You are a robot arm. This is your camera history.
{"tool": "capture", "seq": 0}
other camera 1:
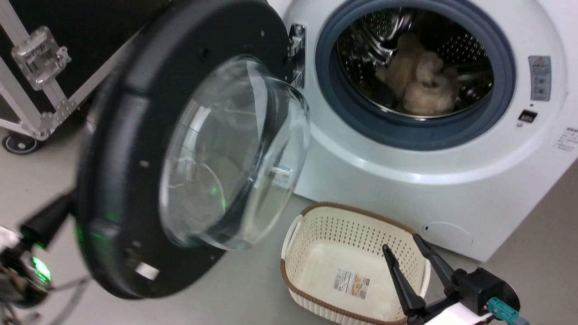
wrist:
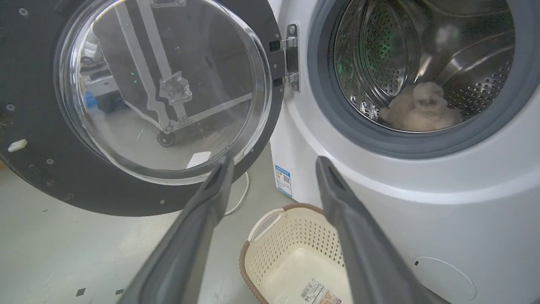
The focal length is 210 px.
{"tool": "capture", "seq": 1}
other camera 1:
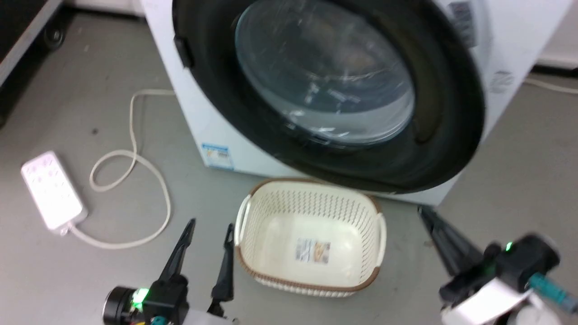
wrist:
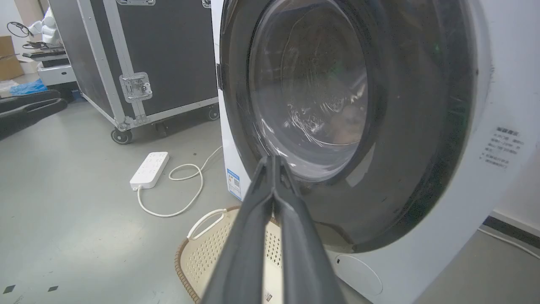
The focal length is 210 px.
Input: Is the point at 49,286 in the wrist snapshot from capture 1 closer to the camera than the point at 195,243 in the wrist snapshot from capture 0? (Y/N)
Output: N
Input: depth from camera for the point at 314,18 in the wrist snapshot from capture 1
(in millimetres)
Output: 349 mm
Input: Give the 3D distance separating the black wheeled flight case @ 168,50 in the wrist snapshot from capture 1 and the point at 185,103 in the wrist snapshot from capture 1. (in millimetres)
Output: 286 mm
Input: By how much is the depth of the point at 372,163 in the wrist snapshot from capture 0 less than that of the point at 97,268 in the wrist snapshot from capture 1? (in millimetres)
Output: 136 mm
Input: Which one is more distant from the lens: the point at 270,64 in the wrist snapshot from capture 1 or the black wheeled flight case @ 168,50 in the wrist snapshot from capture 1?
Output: the black wheeled flight case @ 168,50 in the wrist snapshot from capture 1
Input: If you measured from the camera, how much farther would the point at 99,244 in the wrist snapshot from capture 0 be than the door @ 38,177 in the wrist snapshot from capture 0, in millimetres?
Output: 404 mm
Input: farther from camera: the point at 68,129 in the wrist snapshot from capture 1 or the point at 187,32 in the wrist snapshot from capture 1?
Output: the point at 68,129 in the wrist snapshot from capture 1
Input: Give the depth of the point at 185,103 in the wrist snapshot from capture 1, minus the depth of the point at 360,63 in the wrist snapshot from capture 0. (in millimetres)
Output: 484 mm
